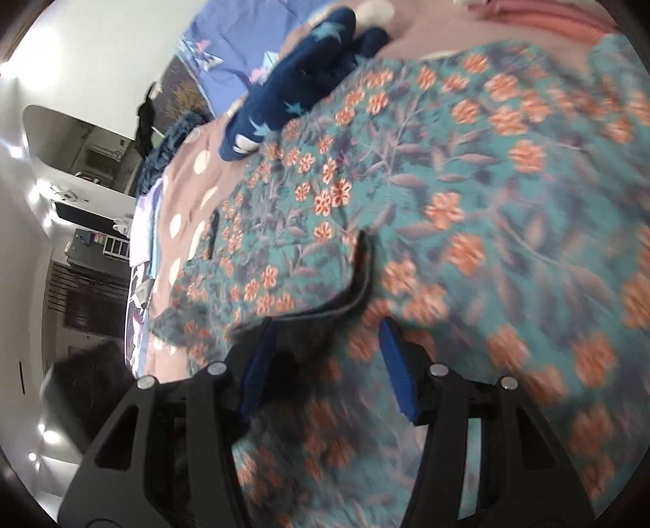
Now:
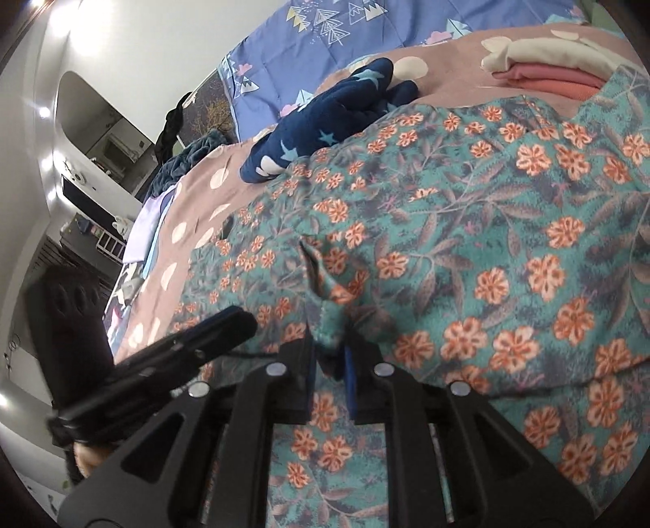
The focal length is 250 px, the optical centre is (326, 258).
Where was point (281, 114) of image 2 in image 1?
[251, 80]
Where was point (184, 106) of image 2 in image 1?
[152, 97]
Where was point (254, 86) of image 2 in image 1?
[217, 60]
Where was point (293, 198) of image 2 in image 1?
[268, 186]
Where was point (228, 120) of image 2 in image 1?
[199, 99]
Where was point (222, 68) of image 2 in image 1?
[180, 50]
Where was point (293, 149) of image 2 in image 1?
[263, 124]
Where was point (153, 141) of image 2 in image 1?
[131, 138]
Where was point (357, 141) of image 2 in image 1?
[324, 111]
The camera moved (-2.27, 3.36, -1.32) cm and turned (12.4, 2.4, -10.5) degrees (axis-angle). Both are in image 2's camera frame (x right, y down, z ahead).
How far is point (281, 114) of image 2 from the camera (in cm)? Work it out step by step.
Match in image 1: (251, 80)
Lens distortion: too large to triangulate
Depth ≈ 83.1 cm
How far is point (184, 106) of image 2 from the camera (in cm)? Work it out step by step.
Match in image 1: (152, 97)
Lens distortion: too large to triangulate
Depth ≈ 102.6 cm
